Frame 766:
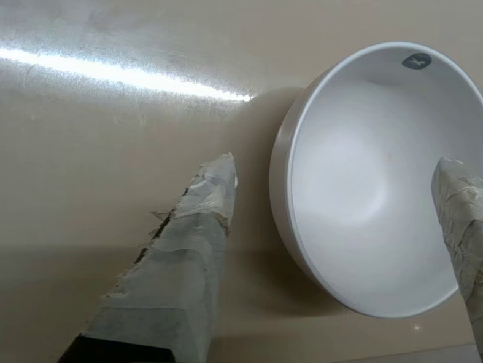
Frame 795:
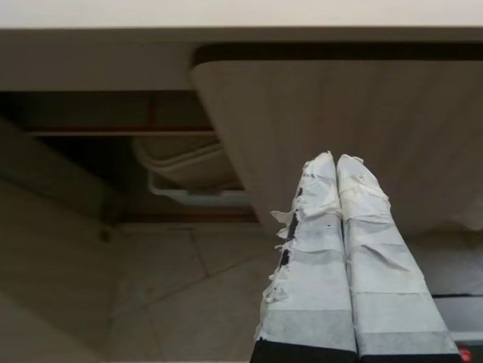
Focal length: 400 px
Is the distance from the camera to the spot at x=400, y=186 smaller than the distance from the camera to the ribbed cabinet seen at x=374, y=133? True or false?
False
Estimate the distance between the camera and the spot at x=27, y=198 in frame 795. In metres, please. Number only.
0.767
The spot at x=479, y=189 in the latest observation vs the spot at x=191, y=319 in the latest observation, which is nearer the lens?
spot at x=479, y=189 in the latest observation
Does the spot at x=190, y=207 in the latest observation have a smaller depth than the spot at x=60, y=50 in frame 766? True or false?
False
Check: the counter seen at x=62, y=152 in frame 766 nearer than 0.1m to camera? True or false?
False
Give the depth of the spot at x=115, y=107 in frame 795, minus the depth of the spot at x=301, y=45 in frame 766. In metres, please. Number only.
0.547
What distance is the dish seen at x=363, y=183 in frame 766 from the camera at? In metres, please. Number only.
0.210
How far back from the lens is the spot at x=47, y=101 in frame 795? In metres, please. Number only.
0.774
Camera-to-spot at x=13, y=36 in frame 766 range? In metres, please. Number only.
0.170
